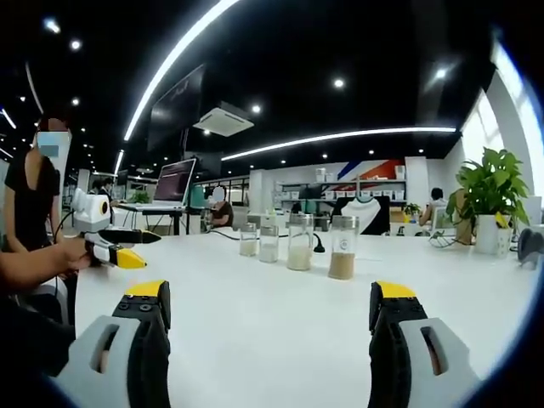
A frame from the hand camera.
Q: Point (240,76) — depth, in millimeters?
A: I'd say 2280 mm.
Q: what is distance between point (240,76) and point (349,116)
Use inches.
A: Somewhere around 93.1 in.
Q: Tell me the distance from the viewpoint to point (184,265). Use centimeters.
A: The camera is 33.6 cm from point (184,265).
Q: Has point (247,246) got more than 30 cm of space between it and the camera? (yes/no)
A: Yes.
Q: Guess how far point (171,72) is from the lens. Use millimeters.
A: 1922 mm from the camera.
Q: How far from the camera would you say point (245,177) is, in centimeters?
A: Maybe 603.8 cm.
